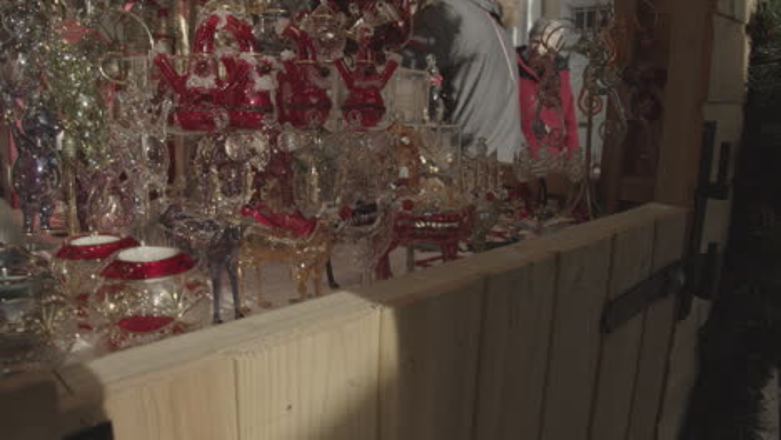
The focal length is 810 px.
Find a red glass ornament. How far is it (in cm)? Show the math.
Position in the image: (302, 85)
Endpoints: (299, 29), (306, 127)
Span in pixels = sqrt((306 - 299)**2 + (127 - 29)**2) = 98 px
Actual span ~ 10.2 cm
Depth = focal length * actual span / span in pixels = 810 * 10.2 / 98 = 84.3 cm
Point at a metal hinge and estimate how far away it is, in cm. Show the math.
Position in the image: (695, 262)
Endpoints: (611, 332), (731, 149)
Span in pixels = sqrt((731 - 611)**2 + (332 - 149)**2) = 219 px
Actual span ~ 27.7 cm
Depth = focal length * actual span / span in pixels = 810 * 27.7 / 219 = 102.5 cm
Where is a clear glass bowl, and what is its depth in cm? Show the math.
Position in the image: (149, 297)
Endpoints: (90, 319), (207, 277)
Span in pixels = sqrt((207 - 90)**2 + (319 - 277)**2) = 124 px
Actual span ~ 9.7 cm
Depth = focal length * actual span / span in pixels = 810 * 9.7 / 124 = 63.4 cm
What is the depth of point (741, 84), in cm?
112.0
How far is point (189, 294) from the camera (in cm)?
64.9
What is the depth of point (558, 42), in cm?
121.0
